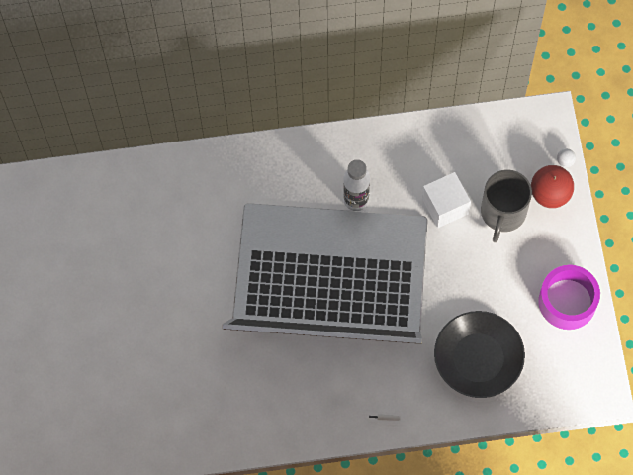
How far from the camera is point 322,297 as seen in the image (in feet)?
10.07

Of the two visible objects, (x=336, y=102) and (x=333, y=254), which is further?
(x=336, y=102)

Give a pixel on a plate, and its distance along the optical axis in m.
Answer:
[479,354], 3.041 m

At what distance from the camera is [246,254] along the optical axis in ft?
10.16

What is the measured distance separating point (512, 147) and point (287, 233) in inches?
16.07

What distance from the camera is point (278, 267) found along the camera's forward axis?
3.09m

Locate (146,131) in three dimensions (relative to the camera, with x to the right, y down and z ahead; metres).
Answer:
(-0.330, -0.207, 3.672)

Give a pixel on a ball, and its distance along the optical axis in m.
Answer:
[566, 157], 3.130 m

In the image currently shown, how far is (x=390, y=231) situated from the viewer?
10.198ft

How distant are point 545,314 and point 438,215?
235 millimetres

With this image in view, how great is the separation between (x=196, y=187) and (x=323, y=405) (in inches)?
16.97

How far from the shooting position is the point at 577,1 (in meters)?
4.07

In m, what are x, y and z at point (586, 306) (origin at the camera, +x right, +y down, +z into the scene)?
(0.438, 0.112, 3.072)

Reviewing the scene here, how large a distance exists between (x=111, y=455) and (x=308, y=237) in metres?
0.48

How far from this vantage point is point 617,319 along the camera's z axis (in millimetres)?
3824

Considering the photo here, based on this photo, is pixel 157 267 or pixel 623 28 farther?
pixel 623 28

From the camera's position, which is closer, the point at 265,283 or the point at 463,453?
the point at 265,283

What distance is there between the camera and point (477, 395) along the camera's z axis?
2998 mm

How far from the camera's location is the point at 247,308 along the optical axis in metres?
3.06
